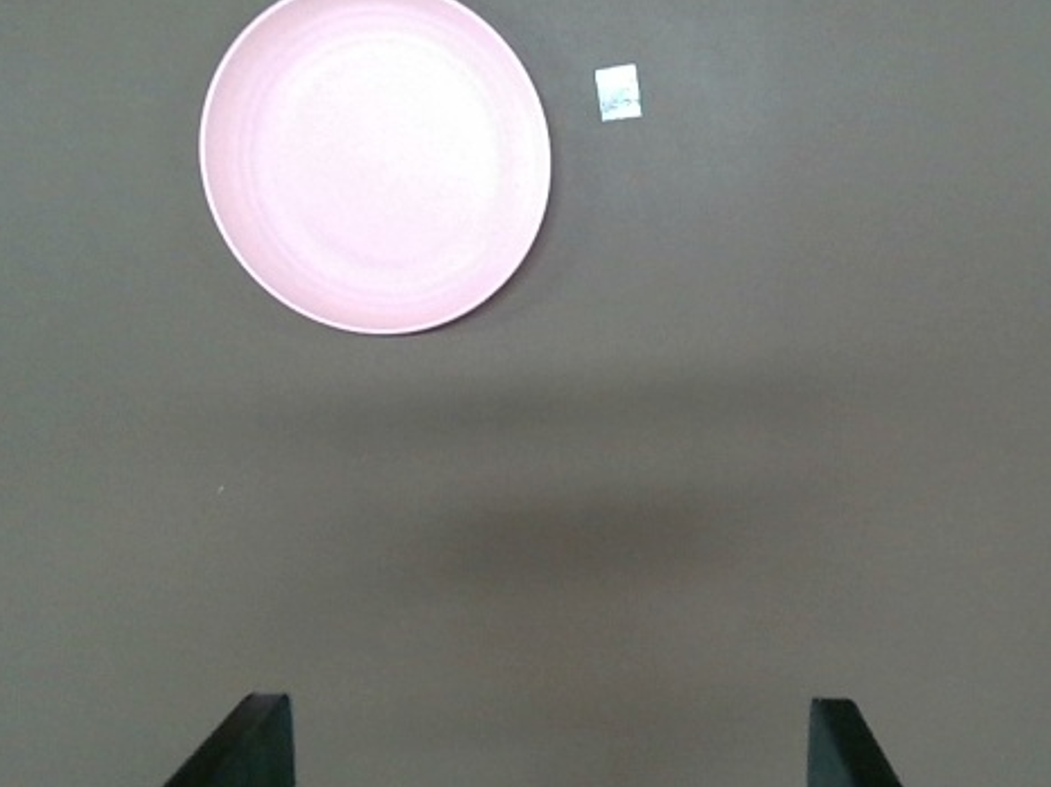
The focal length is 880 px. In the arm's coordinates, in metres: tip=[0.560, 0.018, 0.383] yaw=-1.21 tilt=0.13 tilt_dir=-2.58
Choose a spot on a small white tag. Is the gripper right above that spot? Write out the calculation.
Small white tag: pixel (621, 93)
Where the gripper would land: (575, 351)
Error right in the picture ≈ 0.032 m
Error up in the picture ≈ 0.155 m
Picture right, in the arm's axes = (cos(yaw), sin(yaw)) = (cos(-1.21), sin(-1.21)) = (0.353, -0.936)
Picture up, in the arm's axes = (-sin(yaw), cos(yaw)) = (0.936, 0.353)
Move = error right * picture right + error up * picture up = 0.032 * (0.353, -0.936) + 0.155 * (0.936, 0.353) = (0.156, 0.025) m
Goal = tip + move = (0.560, 0.018) + (0.156, 0.025) = (0.716, 0.043) m
Distance to move = sqrt(0.156^2 + 0.025^2) = 0.158 m
Lined up (within 0.02 m)? 0.158 >= 0.02, so no
